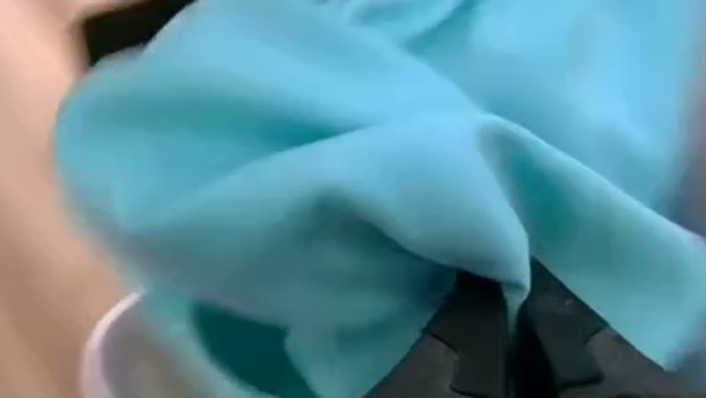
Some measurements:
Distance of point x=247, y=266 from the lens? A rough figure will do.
I'd say 11 centimeters.

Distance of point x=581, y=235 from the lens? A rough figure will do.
I'd say 11 centimeters.

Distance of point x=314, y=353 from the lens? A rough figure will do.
I'd say 12 centimeters.

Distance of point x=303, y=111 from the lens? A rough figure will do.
I'd say 11 centimeters.

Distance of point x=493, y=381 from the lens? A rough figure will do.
I'd say 6 centimeters.

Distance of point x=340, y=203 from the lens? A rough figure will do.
I'd say 10 centimeters.

